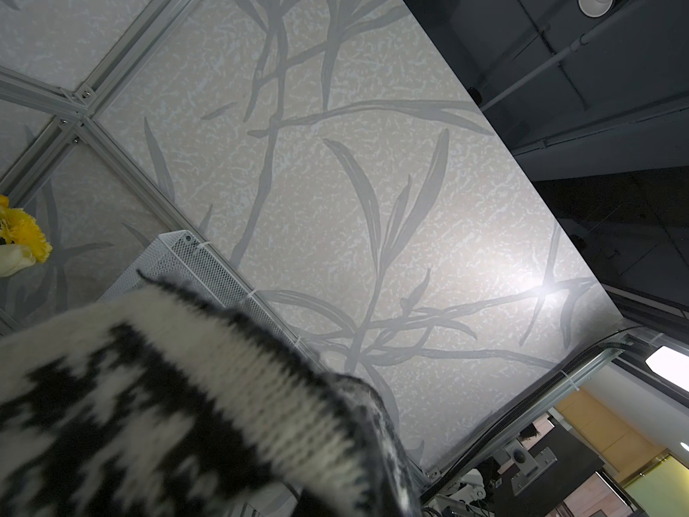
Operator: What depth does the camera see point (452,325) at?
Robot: About 63.6 centimetres
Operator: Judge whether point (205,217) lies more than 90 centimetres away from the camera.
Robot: No
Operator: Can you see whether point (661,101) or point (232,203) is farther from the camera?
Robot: Point (661,101)
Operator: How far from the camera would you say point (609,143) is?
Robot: About 222.1 centimetres
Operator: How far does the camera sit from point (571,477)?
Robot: About 50.8 centimetres
